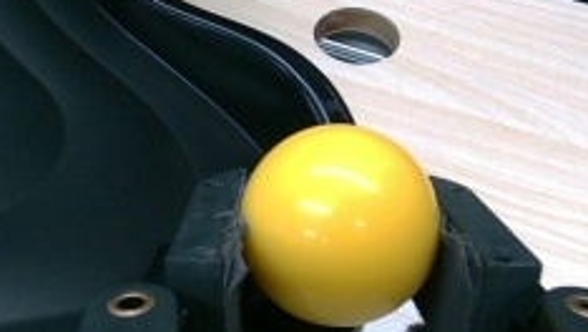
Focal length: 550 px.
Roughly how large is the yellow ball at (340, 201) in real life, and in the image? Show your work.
Physical size ~ 3.3 cm
Edges: (340, 124), (340, 325)
Apparent size = 325 - 124 = 201 px
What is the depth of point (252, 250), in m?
0.087
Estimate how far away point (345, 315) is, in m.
0.085
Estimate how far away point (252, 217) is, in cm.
8.7
